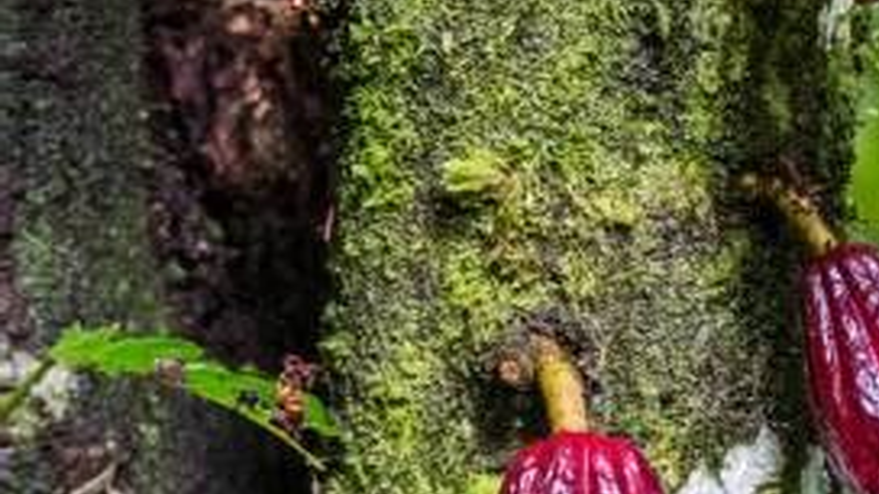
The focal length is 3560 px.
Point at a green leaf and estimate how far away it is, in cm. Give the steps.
Pixel: (185, 372)
Endpoints: (59, 337), (337, 424)
Apparent span = √((337 - 59)² + (424 - 337)²) = 291 px
Real span ≈ 9.0 cm
Depth = focal length · real span / apparent span = 3560 · 9.0 / 291 = 110.1 cm
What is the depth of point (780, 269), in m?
1.161
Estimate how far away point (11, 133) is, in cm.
125.3
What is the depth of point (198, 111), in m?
1.375
